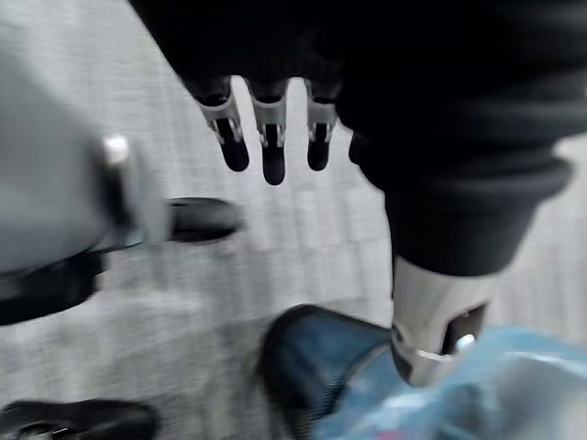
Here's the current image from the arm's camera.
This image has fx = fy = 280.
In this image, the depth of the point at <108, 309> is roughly 405 mm.
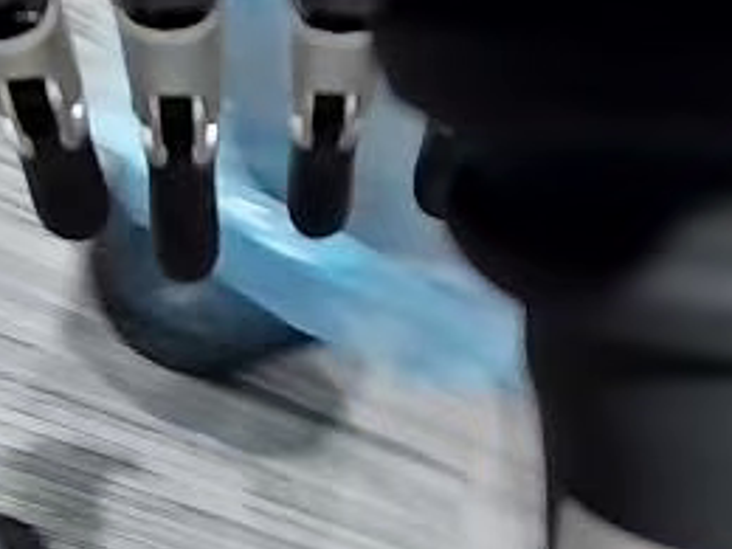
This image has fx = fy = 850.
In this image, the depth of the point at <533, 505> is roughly 759 mm.
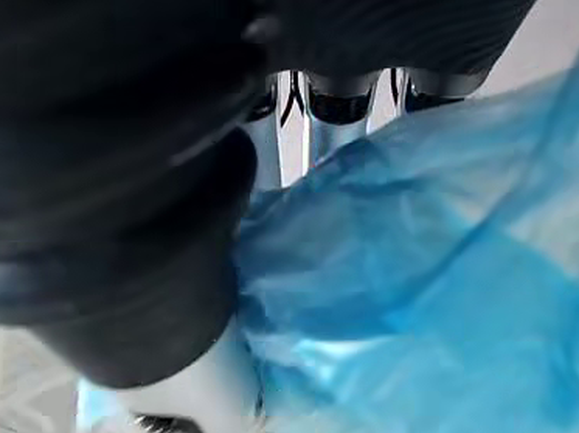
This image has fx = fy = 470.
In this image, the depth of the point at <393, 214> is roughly 93 mm.
